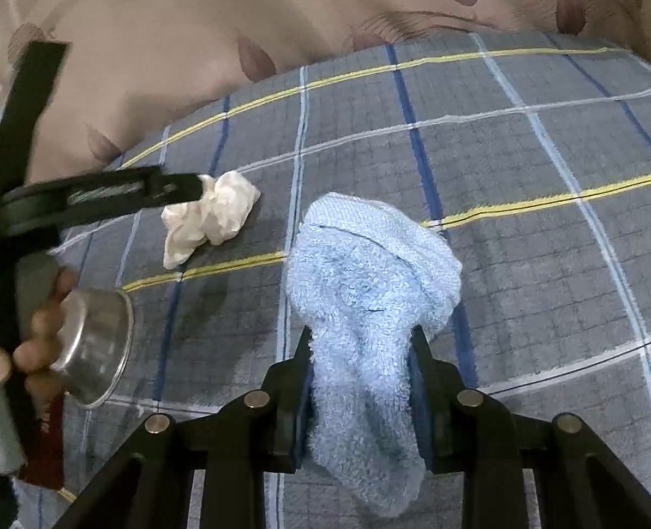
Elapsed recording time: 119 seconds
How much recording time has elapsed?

119 seconds

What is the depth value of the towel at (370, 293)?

It's roughly 10.7 cm from the lens.

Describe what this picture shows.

A black gripper holds a light blue fluffy cloth above a grey plaid fabric surface, with a crumpled white item lying nearby and a hand and a shiny metal cup-shaped object at the left.

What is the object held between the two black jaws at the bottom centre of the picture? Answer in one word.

Towel

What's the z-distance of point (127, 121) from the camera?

Roughly 40.4 cm from the viewpoint.

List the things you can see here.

A light blue cloth, a crumpled white item, a grey plaid fabric, a beige patterned fabric, a shiny metal cup-shaped object, part of a hand and black gripper parts.

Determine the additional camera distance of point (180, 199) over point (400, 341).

Point (180, 199) is farther by 9.3 cm.

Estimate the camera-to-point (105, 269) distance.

32.9 cm from the camera.

